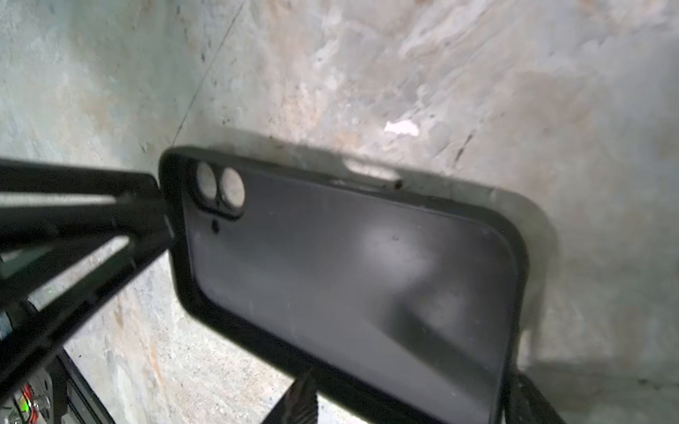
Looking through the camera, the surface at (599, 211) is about 6.8cm away.
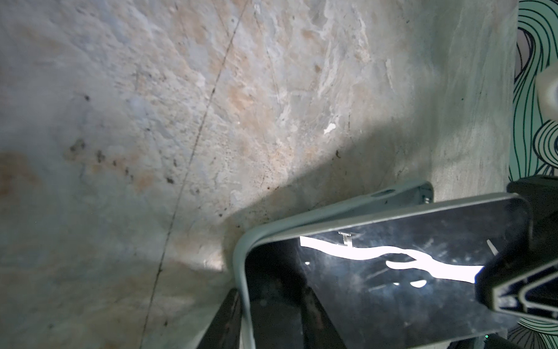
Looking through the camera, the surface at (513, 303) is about 11.0cm away.
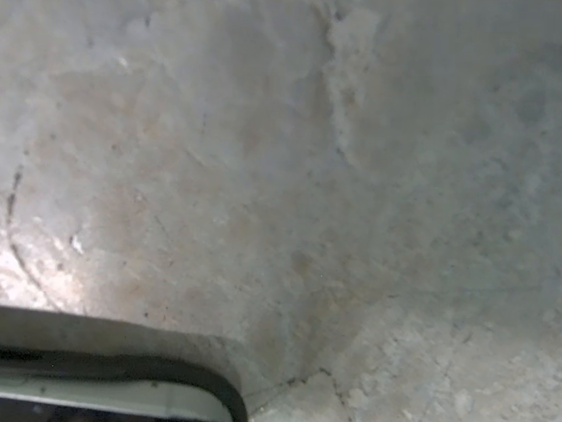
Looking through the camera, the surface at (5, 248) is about 7.7cm away.
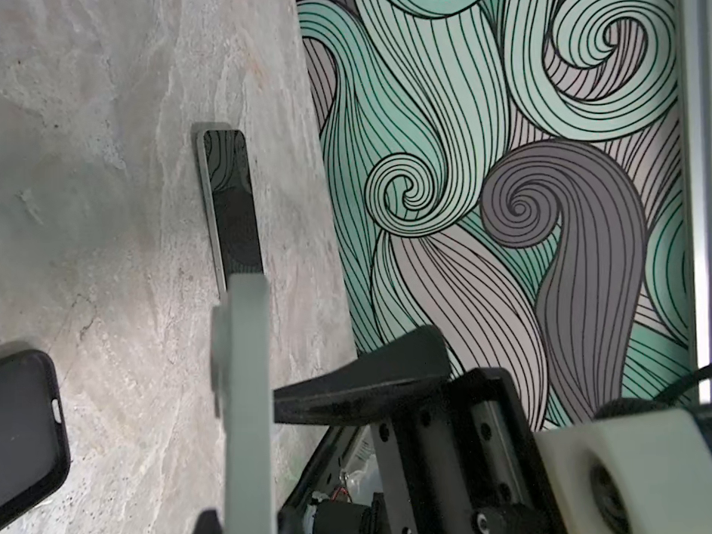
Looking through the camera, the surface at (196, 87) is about 41.8cm away.
